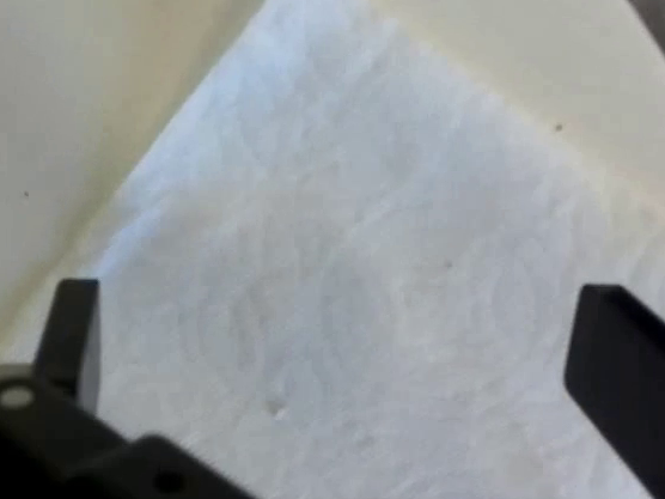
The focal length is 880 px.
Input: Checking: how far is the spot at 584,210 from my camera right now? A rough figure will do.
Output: ~23cm
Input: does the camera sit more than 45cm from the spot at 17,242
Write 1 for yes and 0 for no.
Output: 0
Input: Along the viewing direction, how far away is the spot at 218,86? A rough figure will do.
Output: ~21cm
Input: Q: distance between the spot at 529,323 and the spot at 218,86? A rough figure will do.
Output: ~10cm
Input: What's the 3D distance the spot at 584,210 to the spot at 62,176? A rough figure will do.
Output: ~13cm
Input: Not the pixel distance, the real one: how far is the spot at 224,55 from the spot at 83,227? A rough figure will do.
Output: ~6cm
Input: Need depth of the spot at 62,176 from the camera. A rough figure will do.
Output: ~21cm
